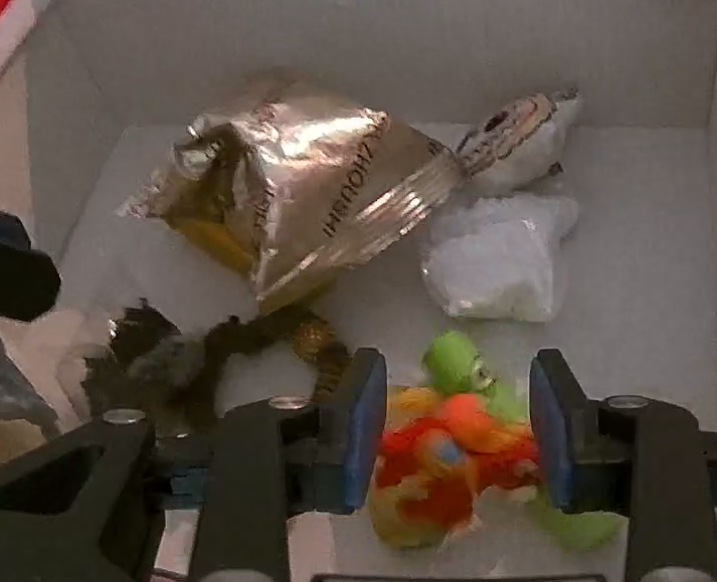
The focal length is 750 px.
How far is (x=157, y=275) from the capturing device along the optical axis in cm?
29.9

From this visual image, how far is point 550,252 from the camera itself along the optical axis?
242 mm

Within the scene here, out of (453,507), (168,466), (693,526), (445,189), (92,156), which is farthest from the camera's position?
(92,156)

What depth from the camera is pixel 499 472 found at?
0.652 ft

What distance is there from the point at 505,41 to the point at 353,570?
191 mm

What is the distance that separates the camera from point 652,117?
0.274 m

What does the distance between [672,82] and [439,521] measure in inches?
7.06

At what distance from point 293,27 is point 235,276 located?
9.9 cm

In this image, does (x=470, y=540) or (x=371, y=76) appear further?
(x=371, y=76)

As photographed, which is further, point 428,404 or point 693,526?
point 428,404

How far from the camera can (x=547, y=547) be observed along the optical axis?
208 millimetres

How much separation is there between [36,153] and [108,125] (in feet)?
0.178

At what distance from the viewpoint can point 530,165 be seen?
253 mm

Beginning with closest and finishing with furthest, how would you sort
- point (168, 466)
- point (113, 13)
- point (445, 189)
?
point (168, 466) < point (445, 189) < point (113, 13)

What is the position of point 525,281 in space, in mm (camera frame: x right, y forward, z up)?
(53, 235, 3)

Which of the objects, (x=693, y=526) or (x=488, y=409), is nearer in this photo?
(x=693, y=526)

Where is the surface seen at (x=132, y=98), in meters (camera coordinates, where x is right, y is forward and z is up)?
(-0.108, 0.335, 0.087)

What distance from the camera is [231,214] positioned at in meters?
0.224

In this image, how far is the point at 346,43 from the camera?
0.283 metres

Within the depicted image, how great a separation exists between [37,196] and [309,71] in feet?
0.419

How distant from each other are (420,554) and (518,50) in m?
0.180

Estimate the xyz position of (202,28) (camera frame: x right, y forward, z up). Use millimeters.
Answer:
(-66, 292, 105)

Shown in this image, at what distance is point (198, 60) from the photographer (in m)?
0.307
